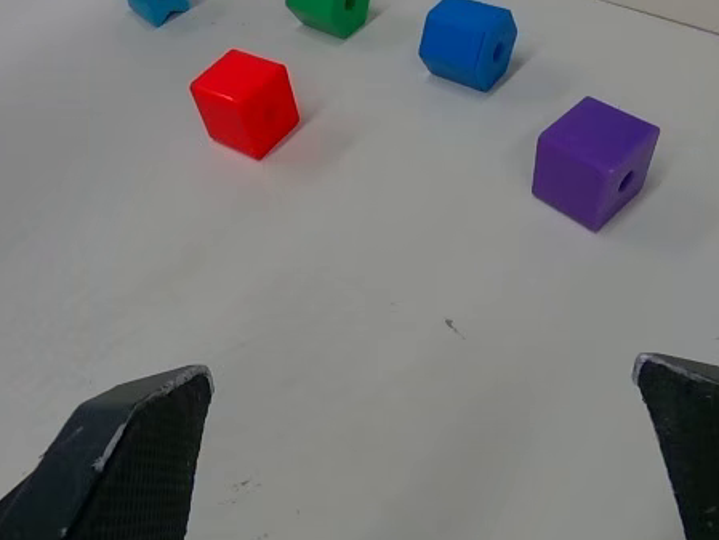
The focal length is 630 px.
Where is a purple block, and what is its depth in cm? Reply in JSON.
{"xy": [594, 162], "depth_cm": 20.5}
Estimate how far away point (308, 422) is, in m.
0.186
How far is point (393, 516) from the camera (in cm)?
16.8
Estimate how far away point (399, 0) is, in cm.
32.2
